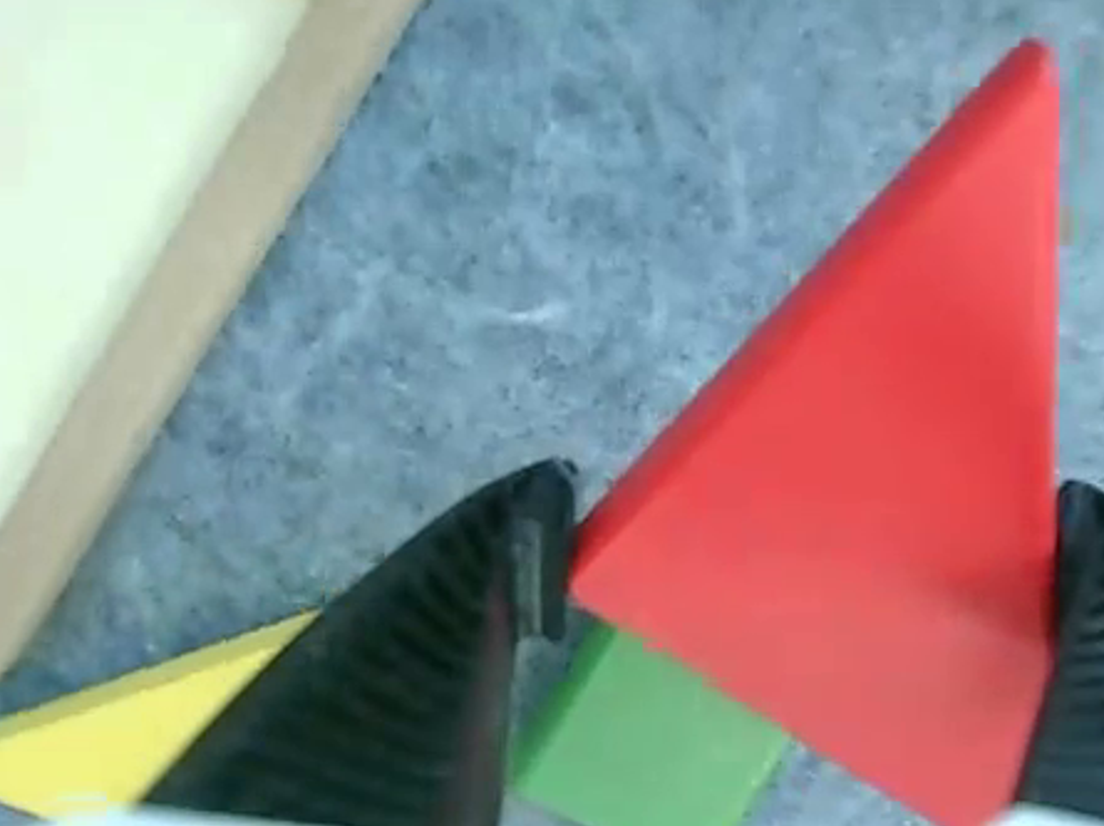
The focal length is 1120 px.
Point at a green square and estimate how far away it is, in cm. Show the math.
Pixel: (651, 745)
Edges: (544, 697), (743, 815)
Apparent size = sqrt((743 - 544)^2 + (815 - 697)^2) = 231 px
Actual size ≈ 3.6 cm
Distance = focal length * actual size / apparent size = 1120 * 3.6 / 231 = 17.5 cm
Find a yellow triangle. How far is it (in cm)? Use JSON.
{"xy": [105, 730], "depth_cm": 16.3}
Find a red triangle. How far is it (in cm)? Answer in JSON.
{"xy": [874, 482], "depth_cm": 10.5}
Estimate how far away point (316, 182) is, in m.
0.16
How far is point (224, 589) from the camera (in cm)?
16.9
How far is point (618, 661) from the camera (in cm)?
16.7
